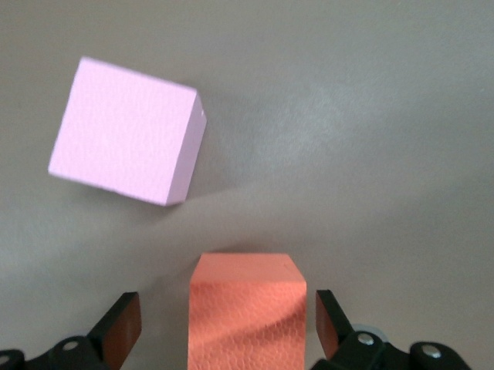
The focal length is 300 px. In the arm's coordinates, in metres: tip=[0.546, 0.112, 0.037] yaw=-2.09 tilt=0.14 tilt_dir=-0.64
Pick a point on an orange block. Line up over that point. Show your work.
Orange block: at (248, 300)
Spot straight below the gripper: (229, 294)
Error right in the image ~ 0.011 m
Error up in the image ~ 0.005 m, after correcting for the viewing angle (in raw pixels, the point is below the landing spot)
Image right, in the arm's axes = (cos(yaw), sin(yaw)) = (cos(-2.09), sin(-2.09)) = (-0.496, -0.868)
Image up, in the arm's axes = (-sin(yaw), cos(yaw)) = (0.868, -0.496)
Move = error right * image right + error up * image up = 0.011 * (-0.496, -0.868) + 0.005 * (0.868, -0.496) = (-0.001, -0.012) m
Target = tip + move = (0.546, 0.112) + (-0.001, -0.012) = (0.545, 0.100) m
Distance to move = sqrt((-0.001)**2 + (-0.012)**2) = 0.012 m
Already lined up (within 0.02 m)? 0.012 < 0.02, so yes
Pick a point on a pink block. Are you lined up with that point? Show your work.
Pink block: at (129, 139)
Spot straight below the gripper: (229, 294)
Error right in the image ~ -0.044 m
Error up in the image ~ 0.082 m
Image right, in the arm's axes = (cos(yaw), sin(yaw)) = (cos(-2.09), sin(-2.09)) = (-0.496, -0.868)
Image up, in the arm's axes = (-sin(yaw), cos(yaw)) = (0.868, -0.496)
Move = error right * image right + error up * image up = -0.044 * (-0.496, -0.868) + 0.082 * (0.868, -0.496) = (0.093, -0.002) m
Target = tip + move = (0.546, 0.112) + (0.093, -0.002) = (0.639, 0.110) m
Distance to move = sqrt(0.093**2 + (-0.002)**2) = 0.093 m
Lined up (within 0.02 m)? 0.093 >= 0.02, so no
